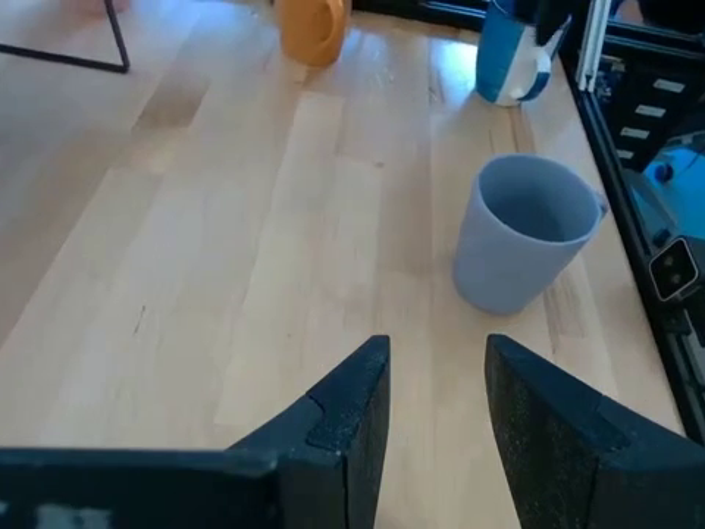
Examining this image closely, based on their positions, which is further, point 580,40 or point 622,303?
point 580,40

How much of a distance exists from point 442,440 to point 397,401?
39 mm

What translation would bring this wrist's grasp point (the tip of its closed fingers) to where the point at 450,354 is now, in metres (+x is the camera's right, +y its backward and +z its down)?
(0.054, -0.242, 0.047)

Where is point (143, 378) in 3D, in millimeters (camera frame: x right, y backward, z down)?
(-134, -317, 74)

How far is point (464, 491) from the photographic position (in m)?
0.292

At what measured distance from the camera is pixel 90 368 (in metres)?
0.318

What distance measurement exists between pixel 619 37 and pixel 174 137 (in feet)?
2.100

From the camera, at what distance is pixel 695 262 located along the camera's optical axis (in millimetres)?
361

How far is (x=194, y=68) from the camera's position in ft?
1.748

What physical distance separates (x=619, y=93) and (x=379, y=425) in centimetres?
81.1

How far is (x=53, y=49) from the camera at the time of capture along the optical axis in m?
0.523

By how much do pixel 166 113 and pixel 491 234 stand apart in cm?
34.5

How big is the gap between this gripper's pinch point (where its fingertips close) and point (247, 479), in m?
0.077

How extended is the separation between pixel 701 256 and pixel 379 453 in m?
0.399

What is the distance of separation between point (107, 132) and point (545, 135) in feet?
1.501

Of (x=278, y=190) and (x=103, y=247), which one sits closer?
(x=103, y=247)

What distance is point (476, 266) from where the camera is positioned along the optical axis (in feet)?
1.137

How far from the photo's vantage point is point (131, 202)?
1.334ft

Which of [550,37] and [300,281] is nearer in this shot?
[300,281]

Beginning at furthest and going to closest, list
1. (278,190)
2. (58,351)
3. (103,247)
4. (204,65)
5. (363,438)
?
(204,65) > (278,190) > (103,247) > (58,351) > (363,438)

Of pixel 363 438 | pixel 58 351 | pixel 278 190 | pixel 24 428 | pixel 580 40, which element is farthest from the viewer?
pixel 580 40

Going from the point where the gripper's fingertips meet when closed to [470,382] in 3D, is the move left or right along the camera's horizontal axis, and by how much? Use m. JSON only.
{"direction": "right", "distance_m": 0.067}

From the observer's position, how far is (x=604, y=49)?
0.669 m

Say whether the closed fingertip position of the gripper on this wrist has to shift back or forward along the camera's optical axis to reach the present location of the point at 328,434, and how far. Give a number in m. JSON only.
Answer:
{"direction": "back", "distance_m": 0.046}

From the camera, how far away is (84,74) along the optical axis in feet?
1.653

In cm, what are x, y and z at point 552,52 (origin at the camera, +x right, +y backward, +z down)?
(21.7, -49.8, -23.0)

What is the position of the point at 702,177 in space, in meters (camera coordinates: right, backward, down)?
(1.615, -2.051, -0.404)
